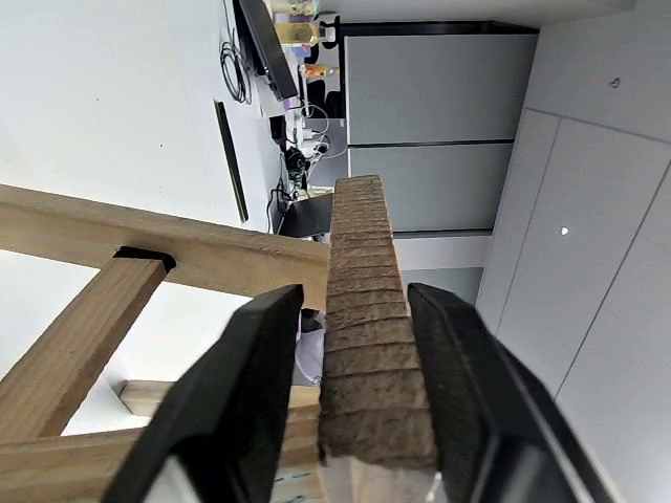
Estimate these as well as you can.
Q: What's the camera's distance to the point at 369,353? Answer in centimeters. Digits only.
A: 8.2
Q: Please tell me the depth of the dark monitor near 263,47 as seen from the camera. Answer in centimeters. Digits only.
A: 64.6
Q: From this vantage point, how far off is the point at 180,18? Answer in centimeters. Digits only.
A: 40.5
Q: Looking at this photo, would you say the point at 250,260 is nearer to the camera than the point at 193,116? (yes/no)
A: Yes.
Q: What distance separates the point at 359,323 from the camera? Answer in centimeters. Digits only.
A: 9.1
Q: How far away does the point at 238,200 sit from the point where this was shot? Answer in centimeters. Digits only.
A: 60.6
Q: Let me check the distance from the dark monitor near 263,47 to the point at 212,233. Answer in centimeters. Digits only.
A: 66.4
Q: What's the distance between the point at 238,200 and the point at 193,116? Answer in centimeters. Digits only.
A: 18.6
